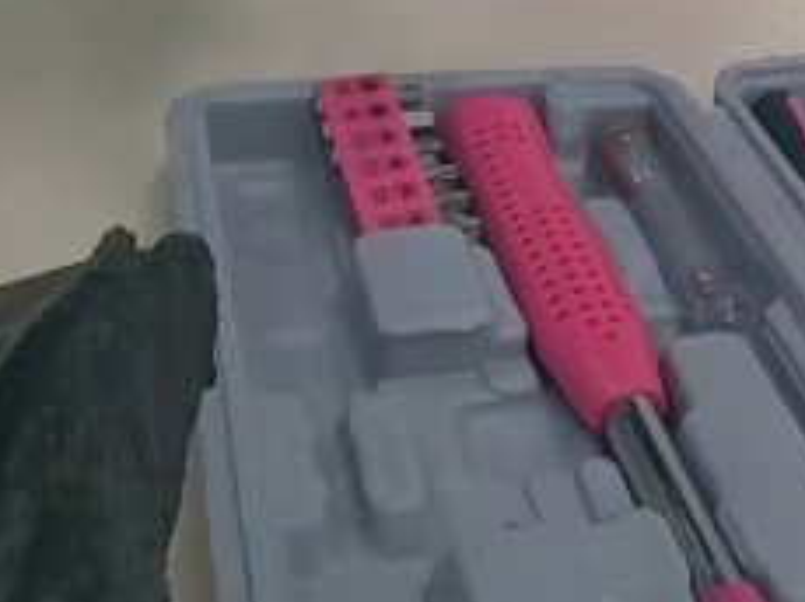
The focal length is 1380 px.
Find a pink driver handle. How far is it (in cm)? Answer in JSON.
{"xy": [589, 334], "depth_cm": 24.7}
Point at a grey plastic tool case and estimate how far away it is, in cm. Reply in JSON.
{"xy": [411, 509], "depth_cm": 21.2}
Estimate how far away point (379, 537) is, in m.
0.21
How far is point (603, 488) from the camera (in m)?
0.23
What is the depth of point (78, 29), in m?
0.35
